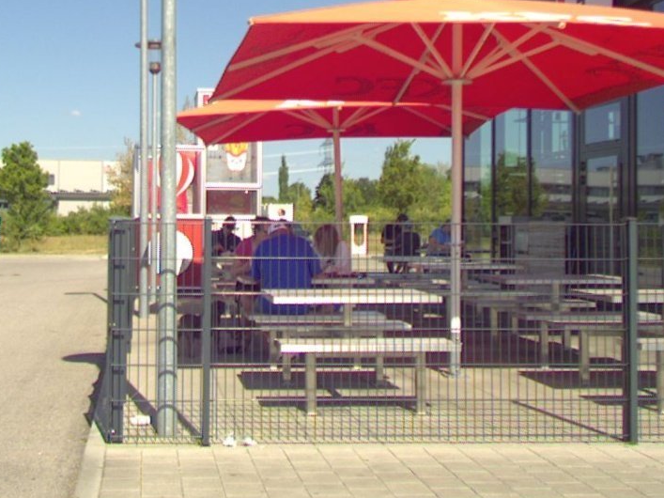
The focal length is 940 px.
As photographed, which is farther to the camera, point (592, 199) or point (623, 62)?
point (592, 199)

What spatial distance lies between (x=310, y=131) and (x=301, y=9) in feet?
25.9

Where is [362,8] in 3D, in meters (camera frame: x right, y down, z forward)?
(0.19, -1.55, 6.28)

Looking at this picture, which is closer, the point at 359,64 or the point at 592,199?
the point at 359,64

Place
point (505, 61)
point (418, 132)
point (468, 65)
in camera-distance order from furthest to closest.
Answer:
point (418, 132)
point (505, 61)
point (468, 65)

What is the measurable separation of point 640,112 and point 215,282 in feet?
31.2

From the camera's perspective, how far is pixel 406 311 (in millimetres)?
14188

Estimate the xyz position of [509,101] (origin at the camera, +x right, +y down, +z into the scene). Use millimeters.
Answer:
(1795, -1508, 10168)

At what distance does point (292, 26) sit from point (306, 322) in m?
2.62

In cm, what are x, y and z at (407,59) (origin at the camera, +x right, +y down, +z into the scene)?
(70, -176, 915)

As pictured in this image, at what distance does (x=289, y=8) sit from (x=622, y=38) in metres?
3.44

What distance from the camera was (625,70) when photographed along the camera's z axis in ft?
28.9

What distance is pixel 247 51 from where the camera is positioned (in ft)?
24.0

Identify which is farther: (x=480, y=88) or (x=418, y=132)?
(x=418, y=132)

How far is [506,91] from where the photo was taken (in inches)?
390

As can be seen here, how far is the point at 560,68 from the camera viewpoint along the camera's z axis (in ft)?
30.6

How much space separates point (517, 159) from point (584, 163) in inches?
1479

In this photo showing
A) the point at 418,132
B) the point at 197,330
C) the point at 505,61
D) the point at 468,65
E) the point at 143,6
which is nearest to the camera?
the point at 468,65

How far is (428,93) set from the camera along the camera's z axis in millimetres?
9837

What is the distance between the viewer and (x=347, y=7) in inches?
250

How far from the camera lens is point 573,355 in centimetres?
976

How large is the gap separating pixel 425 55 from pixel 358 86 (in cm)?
85

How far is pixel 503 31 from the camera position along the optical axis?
28.7ft
